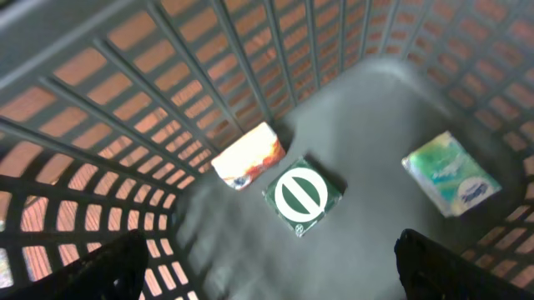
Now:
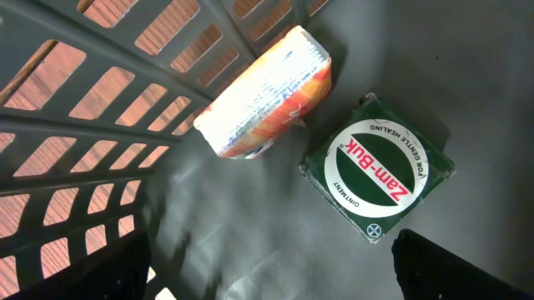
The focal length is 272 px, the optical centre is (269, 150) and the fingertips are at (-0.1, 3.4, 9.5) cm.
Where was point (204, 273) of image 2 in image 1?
[200, 261]
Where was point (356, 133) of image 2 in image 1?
[293, 176]
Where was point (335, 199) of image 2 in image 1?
[280, 211]
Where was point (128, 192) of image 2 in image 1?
[168, 201]
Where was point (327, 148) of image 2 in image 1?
[277, 182]
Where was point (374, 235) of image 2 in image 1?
[299, 231]
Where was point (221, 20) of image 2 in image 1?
[229, 118]
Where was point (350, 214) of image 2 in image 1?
[287, 219]
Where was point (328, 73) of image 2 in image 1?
[277, 144]
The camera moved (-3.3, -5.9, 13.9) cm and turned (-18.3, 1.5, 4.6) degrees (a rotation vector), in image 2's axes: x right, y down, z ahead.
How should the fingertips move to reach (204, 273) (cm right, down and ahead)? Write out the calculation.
In image 1: (200, 261)
Lens distortion: small
Corrected for the turn = (200, 261) rotated by (18.3, -1.5, -4.6) degrees = (203, 174)
Shift in y = 174 - 273 = -99 px
Pixels from centre = 174 - 150 = 24 px
Depth = (focal length * move down - pixels from centre * move ahead) / shift = (272 * (-5.9) - 24 * 13.9) / (-99) = (-1604.8 - 333.6) / (-99) = -1938.4 / (-99) = 19.6 cm
Right of the camera = (x - centre x) * depth / focal length = (204 - 269) * 19.6 / 272 = -4.7 cm
Down from the camera = (y - centre y) * depth / focal length = (273 - 150) * 19.6 / 272 = 8.9 cm
Offset = (right, down, depth) - fingertips = (-4.7, 8.9, 19.6) - (-0.1, 3.4, 9.5) = (-4.6, 5.5, 10.1) cm
Between the fingers? no
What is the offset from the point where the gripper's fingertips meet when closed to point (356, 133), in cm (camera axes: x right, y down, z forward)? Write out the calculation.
In image 1: (293, 176)
Lens distortion: small
Corrected for the turn = (293, 176) rotated by (18.3, -1.5, -4.6) degrees = (285, 86)
Shift in x = 285 - 356 = -71 px
Pixels from centre = 285 - 269 = 16 px
Depth = (focal length * move right - pixels from centre * move ahead) / shift = (272 * (-3.3) - 16 * 13.9) / (-71) = (-897.6 - 222.4) / (-71) = -1120 / (-71) = 15.8 cm
Right of the camera = (x - centre x) * depth / focal length = (356 - 269) * 15.8 / 272 = 5.1 cm
Down from the camera = (y - centre y) * depth / focal length = (133 - 150) * 15.8 / 272 = -1.0 cm
Offset = (right, down, depth) - fingertips = (5.1, -1.0, 15.8) - (-0.1, 3.4, 9.5) = (5.2, -4.4, 6.3) cm
Between the fingers? no
